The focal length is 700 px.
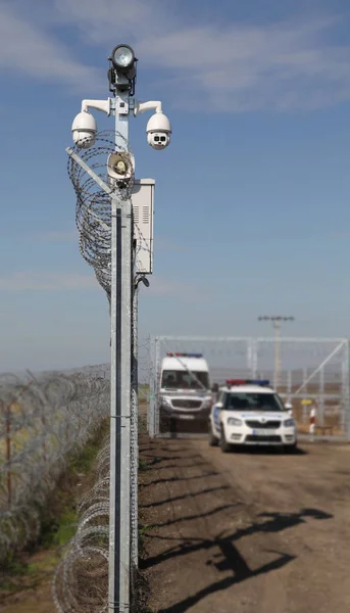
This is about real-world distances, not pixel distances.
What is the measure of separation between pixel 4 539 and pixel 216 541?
5.27 m

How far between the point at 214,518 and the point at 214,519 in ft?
0.23

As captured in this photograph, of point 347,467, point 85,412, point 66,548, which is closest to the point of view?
point 66,548

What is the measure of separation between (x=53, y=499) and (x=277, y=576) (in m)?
3.79

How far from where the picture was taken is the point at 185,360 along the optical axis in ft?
74.4

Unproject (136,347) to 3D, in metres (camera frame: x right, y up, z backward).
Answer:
(-0.39, -0.42, -7.08)

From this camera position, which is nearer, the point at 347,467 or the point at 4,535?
the point at 4,535

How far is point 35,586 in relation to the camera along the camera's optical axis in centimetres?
432

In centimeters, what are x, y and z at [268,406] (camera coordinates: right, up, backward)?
(242, -256, -1812)

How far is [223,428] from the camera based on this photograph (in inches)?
675

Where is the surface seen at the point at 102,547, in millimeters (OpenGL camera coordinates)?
(-613, -2032, -5945)

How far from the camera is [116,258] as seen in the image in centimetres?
516

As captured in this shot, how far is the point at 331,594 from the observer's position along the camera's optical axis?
269 inches

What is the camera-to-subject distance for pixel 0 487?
12.2ft

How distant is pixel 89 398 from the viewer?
7328 mm

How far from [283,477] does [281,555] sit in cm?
555

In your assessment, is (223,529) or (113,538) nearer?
(113,538)

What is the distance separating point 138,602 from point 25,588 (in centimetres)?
201

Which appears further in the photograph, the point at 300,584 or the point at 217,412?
the point at 217,412

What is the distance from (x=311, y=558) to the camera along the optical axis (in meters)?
7.97

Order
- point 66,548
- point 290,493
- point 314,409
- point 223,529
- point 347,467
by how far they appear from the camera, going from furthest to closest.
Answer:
point 314,409
point 347,467
point 290,493
point 223,529
point 66,548

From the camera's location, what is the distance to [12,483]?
3803 mm

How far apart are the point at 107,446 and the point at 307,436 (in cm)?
1353
